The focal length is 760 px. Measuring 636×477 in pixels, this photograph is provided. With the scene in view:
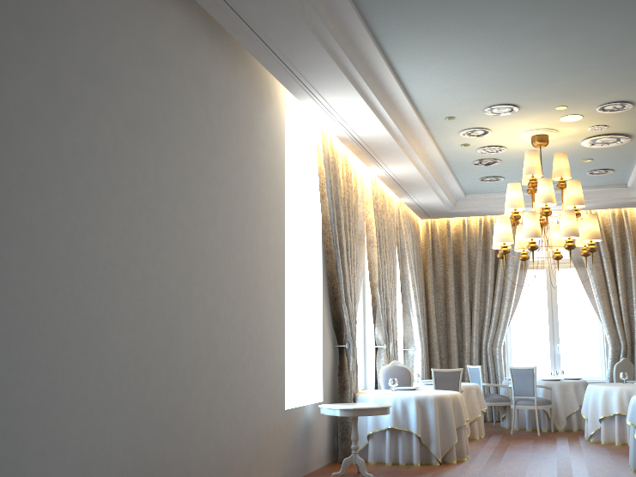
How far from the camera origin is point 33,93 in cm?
432

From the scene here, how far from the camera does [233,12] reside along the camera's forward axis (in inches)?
240

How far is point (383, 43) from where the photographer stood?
7368 millimetres

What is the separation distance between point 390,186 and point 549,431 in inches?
196

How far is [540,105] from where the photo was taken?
30.4ft

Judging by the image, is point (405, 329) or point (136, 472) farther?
point (405, 329)

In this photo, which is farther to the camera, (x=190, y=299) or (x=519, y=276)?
(x=519, y=276)

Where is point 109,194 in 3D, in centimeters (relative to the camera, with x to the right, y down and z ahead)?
(-136, -29, 500)

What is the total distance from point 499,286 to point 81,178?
11.5 meters

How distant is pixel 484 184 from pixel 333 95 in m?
6.21

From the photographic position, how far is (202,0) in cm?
589

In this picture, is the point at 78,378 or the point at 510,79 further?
the point at 510,79

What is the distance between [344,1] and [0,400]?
4159mm

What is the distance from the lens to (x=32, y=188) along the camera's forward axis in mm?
4263

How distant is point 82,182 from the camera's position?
4726 millimetres

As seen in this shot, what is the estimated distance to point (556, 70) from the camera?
810 centimetres

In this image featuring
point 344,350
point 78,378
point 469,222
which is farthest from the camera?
point 469,222

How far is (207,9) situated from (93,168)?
1903 millimetres

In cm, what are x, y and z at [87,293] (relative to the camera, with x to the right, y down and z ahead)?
(-142, 34, 471)

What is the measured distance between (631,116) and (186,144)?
624 cm

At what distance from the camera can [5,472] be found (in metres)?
3.95

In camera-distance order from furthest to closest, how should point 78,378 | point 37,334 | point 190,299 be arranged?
point 190,299
point 78,378
point 37,334

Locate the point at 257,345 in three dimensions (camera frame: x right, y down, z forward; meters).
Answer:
(-0.58, 1.03, 7.35)
